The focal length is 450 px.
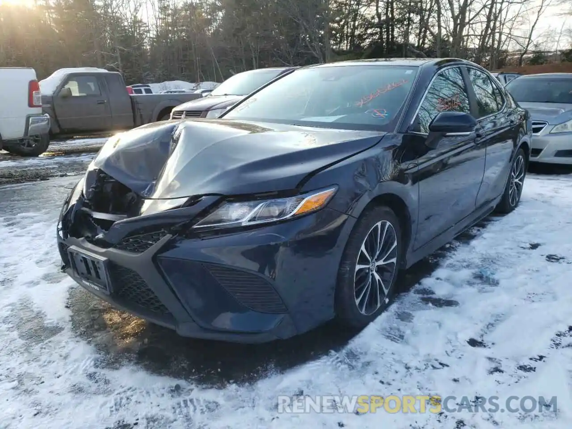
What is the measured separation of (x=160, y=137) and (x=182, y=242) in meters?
0.88

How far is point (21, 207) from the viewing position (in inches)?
207

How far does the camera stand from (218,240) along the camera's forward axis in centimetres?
201

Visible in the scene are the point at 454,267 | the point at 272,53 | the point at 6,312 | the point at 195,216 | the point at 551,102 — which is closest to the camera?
the point at 195,216

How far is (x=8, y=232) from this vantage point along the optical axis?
4.32m

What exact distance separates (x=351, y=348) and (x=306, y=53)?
40375 millimetres

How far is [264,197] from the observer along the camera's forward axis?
208cm

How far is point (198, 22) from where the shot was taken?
48562mm

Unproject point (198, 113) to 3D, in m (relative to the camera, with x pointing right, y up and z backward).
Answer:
(-1.56, 1.81, -8.04)

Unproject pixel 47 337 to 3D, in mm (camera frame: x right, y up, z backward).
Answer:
(-1374, -706, -2588)

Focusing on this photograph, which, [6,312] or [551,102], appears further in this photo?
[551,102]

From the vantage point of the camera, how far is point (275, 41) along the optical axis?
134 ft

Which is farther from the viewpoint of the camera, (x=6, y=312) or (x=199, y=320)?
(x=6, y=312)

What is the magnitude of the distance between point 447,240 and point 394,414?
177 centimetres

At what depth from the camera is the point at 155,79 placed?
48750mm

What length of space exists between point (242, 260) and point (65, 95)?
1086 cm

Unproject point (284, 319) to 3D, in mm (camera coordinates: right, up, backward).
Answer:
(-5, -492, -2111)

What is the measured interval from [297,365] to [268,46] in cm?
4238

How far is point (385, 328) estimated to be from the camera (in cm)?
264

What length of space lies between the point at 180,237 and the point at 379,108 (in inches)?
65.5

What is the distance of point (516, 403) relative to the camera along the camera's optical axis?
2029mm

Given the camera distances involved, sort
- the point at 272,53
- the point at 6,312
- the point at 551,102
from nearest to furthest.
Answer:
1. the point at 6,312
2. the point at 551,102
3. the point at 272,53

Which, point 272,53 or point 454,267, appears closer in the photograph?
point 454,267
